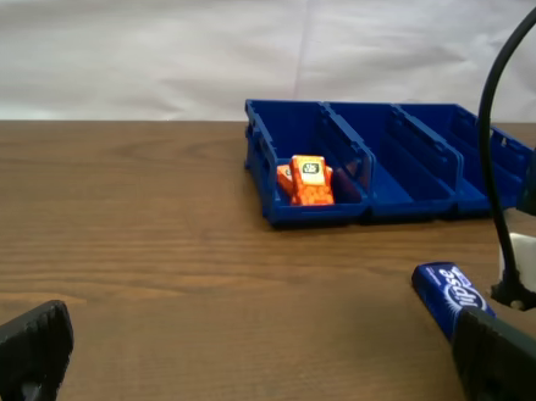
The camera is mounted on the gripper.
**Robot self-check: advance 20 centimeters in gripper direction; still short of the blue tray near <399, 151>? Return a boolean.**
true

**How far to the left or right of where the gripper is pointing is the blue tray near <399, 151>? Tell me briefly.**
My estimate is 15.6 centimeters to the right.

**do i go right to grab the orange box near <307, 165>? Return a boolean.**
true

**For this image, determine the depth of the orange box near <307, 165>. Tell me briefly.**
Roughly 41.7 centimeters.

